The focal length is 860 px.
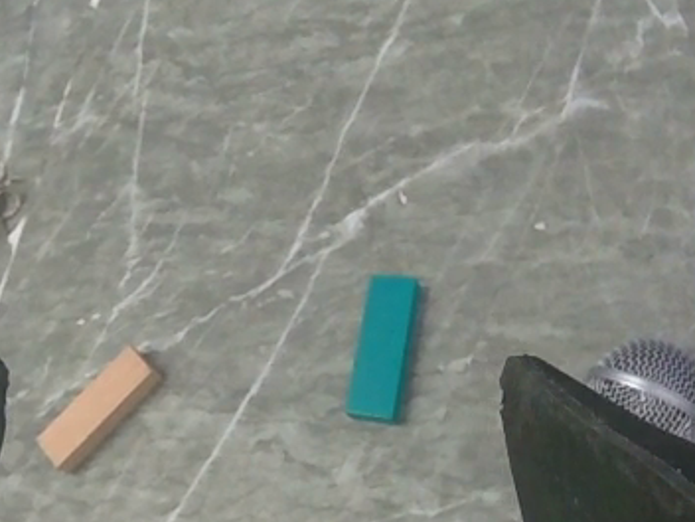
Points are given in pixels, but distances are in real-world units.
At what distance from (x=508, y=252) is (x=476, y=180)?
0.05m

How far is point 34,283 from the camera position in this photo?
1.757 feet

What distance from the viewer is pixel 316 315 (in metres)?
0.47

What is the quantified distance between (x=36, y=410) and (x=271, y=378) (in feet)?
0.49

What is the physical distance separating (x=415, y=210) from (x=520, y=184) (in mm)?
58

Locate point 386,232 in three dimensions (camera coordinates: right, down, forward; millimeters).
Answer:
(20, -16, 480)

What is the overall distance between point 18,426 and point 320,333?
7.55 inches

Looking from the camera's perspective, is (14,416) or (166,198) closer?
(14,416)

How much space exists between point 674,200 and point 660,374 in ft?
0.37

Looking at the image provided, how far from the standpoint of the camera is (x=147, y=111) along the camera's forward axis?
56.8 cm

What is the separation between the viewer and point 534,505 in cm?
13.1

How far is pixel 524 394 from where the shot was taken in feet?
0.45

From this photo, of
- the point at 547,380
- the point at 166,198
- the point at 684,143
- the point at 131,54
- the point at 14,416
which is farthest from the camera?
the point at 131,54

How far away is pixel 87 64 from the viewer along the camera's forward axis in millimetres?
605

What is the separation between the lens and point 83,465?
0.47 metres

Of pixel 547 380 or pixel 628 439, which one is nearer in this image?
pixel 628 439

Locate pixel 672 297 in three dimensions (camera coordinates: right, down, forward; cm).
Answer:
(15.4, 1.7, 42.2)

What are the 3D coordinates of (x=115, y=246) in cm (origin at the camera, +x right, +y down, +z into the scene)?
(-14.7, -0.9, 53.0)

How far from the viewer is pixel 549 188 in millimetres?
463

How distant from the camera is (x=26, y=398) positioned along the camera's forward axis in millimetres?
502

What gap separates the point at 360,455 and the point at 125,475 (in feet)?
0.44

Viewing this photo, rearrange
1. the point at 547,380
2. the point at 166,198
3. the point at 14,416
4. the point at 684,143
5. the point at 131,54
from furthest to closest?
the point at 131,54 > the point at 166,198 > the point at 14,416 > the point at 684,143 > the point at 547,380
